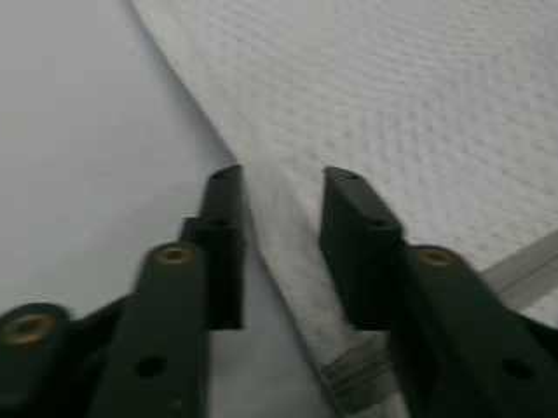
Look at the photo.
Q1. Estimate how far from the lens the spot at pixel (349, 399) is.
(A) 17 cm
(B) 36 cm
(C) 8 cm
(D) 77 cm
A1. (C) 8 cm

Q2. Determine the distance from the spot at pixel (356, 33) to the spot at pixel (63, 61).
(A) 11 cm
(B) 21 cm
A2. (A) 11 cm

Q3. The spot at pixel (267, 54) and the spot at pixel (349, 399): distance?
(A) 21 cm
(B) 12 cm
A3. (B) 12 cm

